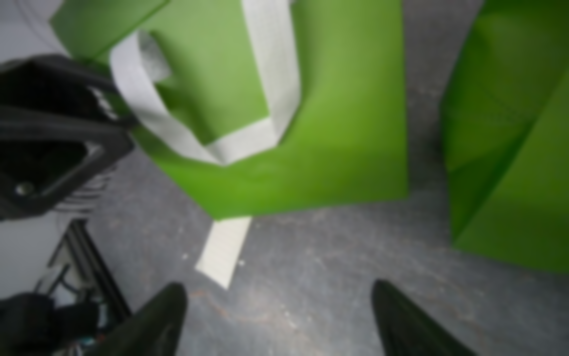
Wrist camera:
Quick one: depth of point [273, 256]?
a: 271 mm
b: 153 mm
a
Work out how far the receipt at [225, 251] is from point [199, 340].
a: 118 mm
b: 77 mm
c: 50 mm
a
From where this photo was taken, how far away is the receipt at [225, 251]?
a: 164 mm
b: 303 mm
b
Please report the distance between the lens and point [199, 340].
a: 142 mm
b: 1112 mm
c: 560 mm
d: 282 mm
d
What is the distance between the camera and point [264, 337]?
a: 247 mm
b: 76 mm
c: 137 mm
a
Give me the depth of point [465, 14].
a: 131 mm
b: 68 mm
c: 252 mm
c
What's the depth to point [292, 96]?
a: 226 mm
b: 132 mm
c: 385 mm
b
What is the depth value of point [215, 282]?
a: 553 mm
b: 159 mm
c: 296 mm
c
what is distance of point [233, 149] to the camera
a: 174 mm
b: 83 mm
a
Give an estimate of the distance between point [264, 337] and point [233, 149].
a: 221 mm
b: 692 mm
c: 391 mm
a
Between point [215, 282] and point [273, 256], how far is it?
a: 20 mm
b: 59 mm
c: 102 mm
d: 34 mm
c
